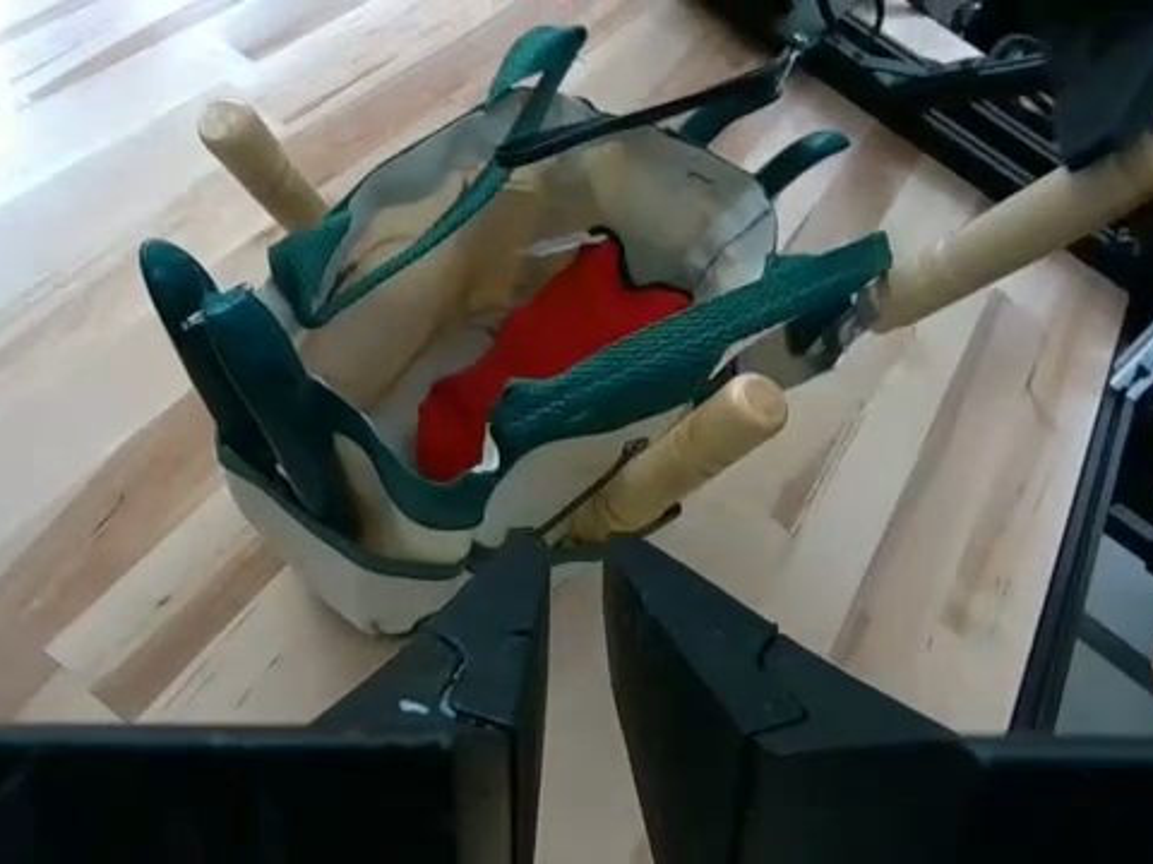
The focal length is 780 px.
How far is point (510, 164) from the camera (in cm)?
26.9
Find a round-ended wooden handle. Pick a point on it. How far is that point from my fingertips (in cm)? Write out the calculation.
Where the fingertips would meet: at (571, 574), depth ≈ 11.0 cm
Round-ended wooden handle: at (726, 428), depth ≈ 20.1 cm
Forward = object depth - fingertip depth = 20.1 - 11.0 = 9.1 cm
Right of the fingertips ≈ 4.9 cm
Down from the fingertips ≈ -2.2 cm
Total distance = sqrt(forward^2 + right^2 + down^2) = sqrt(9.1^2 + 4.9^2 + (-2.2)^2) = 10.6 cm
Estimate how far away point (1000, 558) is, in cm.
43.1
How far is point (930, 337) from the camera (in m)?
0.50
